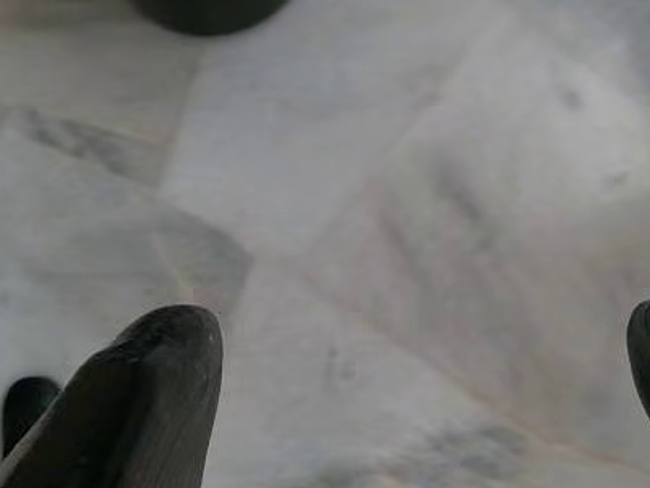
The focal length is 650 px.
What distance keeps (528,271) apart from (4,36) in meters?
0.690

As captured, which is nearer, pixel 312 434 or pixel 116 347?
pixel 116 347

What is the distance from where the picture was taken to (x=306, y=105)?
726 millimetres

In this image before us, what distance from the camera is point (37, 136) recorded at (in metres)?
0.755

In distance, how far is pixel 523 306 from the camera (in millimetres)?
673

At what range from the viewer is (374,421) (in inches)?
25.85

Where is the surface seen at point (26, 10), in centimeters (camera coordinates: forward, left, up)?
(82.9, 37.4, 29.1)

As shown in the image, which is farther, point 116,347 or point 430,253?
point 430,253

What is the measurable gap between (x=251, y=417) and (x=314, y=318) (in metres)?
0.122

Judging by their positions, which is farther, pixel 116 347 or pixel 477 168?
pixel 477 168

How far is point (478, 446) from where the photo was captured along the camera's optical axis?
0.647 m

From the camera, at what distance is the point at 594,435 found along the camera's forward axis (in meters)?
0.644

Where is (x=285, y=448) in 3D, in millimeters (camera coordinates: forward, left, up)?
(656, 42, -211)

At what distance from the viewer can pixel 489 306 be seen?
67.4 centimetres

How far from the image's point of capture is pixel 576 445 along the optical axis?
0.643 m

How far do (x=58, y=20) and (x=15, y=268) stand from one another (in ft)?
1.048

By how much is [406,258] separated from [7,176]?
458 millimetres

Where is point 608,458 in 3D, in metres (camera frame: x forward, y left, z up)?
(0.639, -0.291, -0.219)

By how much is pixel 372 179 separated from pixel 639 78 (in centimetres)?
32.4

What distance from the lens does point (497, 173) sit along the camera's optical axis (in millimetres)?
701

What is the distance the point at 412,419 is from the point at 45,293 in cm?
41.6
